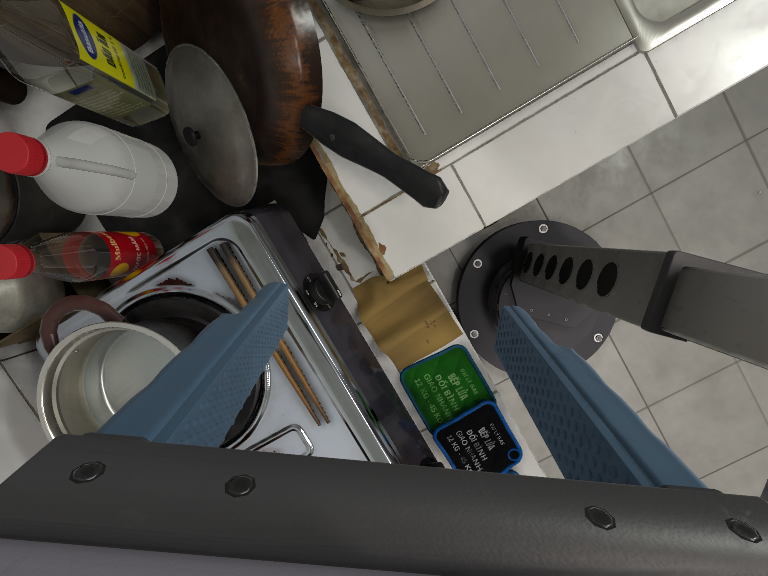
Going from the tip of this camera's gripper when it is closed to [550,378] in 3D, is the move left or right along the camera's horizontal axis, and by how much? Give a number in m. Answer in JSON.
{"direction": "right", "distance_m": 0.052}

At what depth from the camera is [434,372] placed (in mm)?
636

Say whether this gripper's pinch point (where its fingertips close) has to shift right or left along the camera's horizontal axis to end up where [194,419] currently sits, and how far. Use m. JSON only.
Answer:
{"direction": "left", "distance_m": 0.052}

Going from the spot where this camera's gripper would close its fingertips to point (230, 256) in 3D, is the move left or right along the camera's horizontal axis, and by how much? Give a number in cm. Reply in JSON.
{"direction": "left", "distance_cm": 19.7}

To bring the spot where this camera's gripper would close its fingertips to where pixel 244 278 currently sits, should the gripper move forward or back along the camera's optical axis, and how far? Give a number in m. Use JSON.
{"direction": "forward", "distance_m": 0.322}

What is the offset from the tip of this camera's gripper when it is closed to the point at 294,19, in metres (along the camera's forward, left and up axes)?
(0.195, 0.091, 0.272)

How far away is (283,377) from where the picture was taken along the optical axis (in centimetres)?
55.2

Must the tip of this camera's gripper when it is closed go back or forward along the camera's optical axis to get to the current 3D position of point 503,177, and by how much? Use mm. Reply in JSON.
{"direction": "forward", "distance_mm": 290}

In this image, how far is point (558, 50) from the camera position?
0.477 metres

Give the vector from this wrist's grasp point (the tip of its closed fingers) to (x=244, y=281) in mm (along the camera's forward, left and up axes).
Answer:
(322, 181, 22)

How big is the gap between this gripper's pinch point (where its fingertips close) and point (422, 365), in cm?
44.3

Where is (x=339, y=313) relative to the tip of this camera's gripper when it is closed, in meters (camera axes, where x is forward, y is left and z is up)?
(0.385, 0.068, -0.022)

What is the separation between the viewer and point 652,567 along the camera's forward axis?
0.061 m

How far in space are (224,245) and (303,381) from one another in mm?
200

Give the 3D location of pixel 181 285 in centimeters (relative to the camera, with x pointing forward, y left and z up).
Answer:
(54.2, 26.1, 0.3)

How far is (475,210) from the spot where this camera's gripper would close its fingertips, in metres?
0.333

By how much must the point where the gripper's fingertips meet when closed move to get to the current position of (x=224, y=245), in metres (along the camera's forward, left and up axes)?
(0.317, 0.204, 0.067)

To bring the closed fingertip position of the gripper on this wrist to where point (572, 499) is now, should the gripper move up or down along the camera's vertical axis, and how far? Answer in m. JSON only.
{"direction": "down", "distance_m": 0.022}
